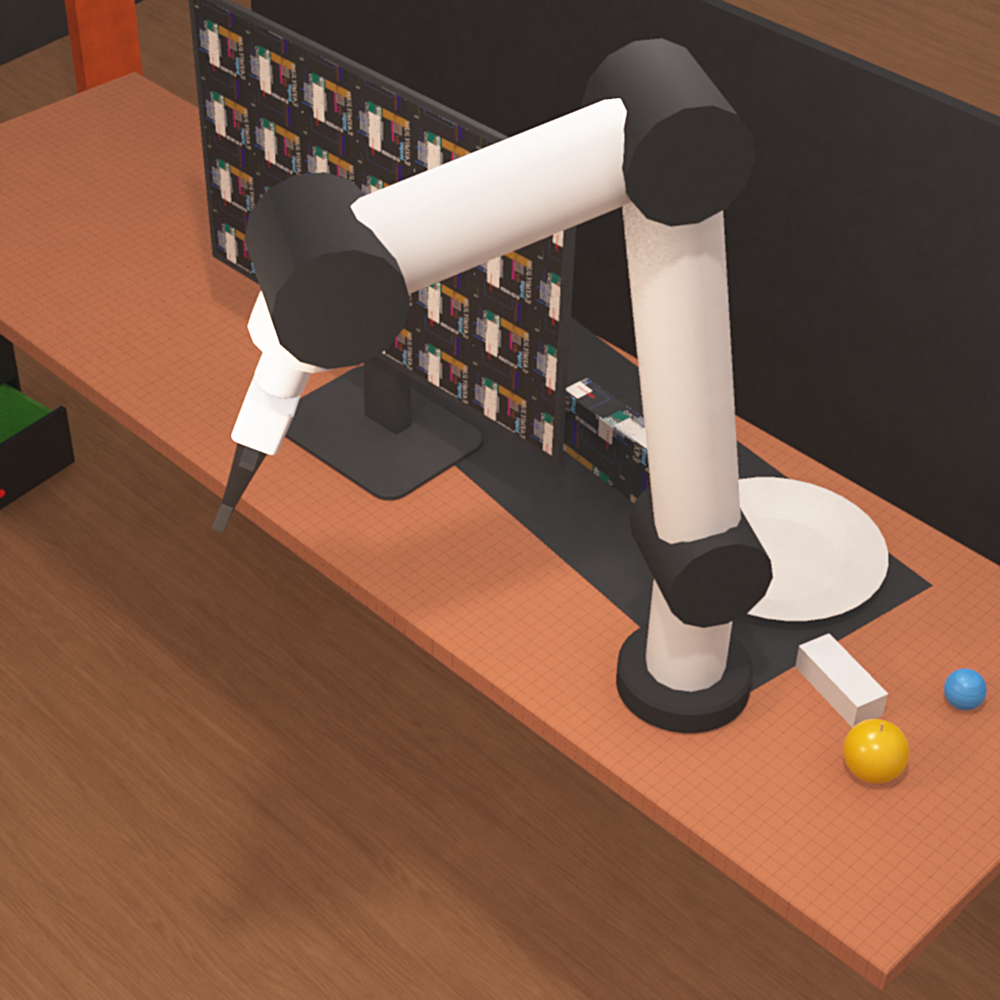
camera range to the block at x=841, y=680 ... 6.1 ft
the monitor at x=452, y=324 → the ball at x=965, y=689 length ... 2.2 ft
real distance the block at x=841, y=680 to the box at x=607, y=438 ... 1.4 ft
